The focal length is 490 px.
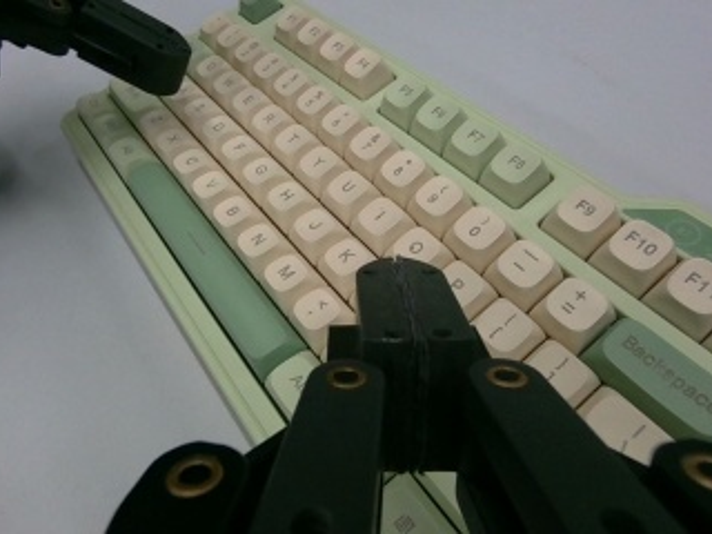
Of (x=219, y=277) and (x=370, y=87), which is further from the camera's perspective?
(x=370, y=87)

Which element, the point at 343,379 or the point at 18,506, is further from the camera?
the point at 18,506

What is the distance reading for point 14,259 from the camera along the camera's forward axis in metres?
0.227

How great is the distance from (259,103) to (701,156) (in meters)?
0.191

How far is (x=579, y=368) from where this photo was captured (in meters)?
0.130

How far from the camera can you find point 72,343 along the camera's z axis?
0.644 ft

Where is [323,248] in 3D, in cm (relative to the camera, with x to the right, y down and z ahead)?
(-1.1, -0.7, 17.0)

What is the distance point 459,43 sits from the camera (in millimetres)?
270

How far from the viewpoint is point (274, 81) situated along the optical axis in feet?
0.731

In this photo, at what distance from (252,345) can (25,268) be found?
0.467 ft

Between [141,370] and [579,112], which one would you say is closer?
[141,370]

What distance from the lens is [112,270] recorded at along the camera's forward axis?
8.44 inches

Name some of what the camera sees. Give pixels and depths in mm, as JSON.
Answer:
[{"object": "Backspace key", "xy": [668, 379], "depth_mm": 122}]

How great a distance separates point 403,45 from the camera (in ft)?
0.906

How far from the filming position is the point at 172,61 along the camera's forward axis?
18.9 centimetres

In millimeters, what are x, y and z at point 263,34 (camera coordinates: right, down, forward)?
(-48, -122, 253)

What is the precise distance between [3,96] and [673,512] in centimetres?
39.3

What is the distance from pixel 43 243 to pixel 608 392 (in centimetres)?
24.4
